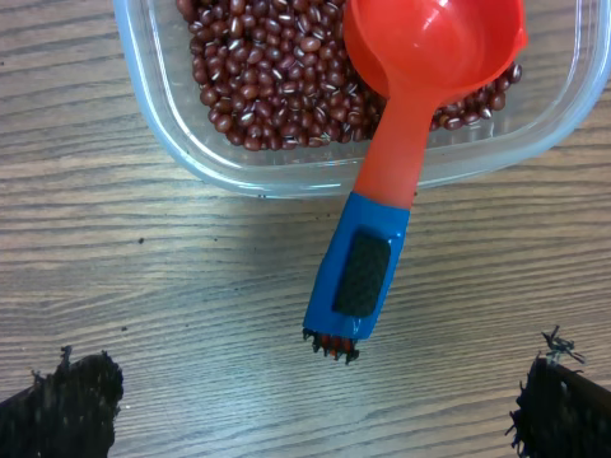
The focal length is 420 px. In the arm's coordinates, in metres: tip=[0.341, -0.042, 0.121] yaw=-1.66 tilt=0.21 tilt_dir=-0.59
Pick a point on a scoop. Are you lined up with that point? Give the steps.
Scoop: at (413, 103)
Spot straight below the gripper: (314, 308)
Offset right in the image ≈ 0.033 m
Offset up in the image ≈ 0.063 m
Image right, in the arm's axes = (cos(yaw), sin(yaw)) = (cos(-1.66), sin(-1.66)) = (-0.089, -0.996)
Image up, in the arm's axes = (-sin(yaw), cos(yaw)) = (0.996, -0.089)
Move = offset right × image right + offset up × image up = 0.033 × (-0.089, -0.996) + 0.063 × (0.996, -0.089) = (0.060, -0.038) m
Goal = tip + move = (0.341, -0.042) + (0.060, -0.038) = (0.401, -0.080) m
Length of the move = √(0.060² + (-0.038)²) = 0.071 m
Lined up (within 0.02 m)? 0.071 ≥ 0.02, so no
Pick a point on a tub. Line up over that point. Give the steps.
Tub: at (164, 121)
Spot straight below the gripper: (314, 308)
Offset right in the image ≈ -0.046 m
Offset up in the image ≈ 0.058 m
Image right, in the arm's axes = (cos(yaw), sin(yaw)) = (cos(-1.66), sin(-1.66)) = (-0.089, -0.996)
Image up, in the arm's axes = (-sin(yaw), cos(yaw)) = (0.996, -0.089)
Move = offset right × image right + offset up × image up = -0.046 × (-0.089, -0.996) + 0.058 × (0.996, -0.089) = (0.062, 0.041) m
Goal = tip + move = (0.341, -0.042) + (0.062, 0.041) = (0.403, -0.001) m
Length of the move = √(0.062² + 0.041²) = 0.074 m
Already lined up (within 0.02 m)? 0.074 ≥ 0.02, so no
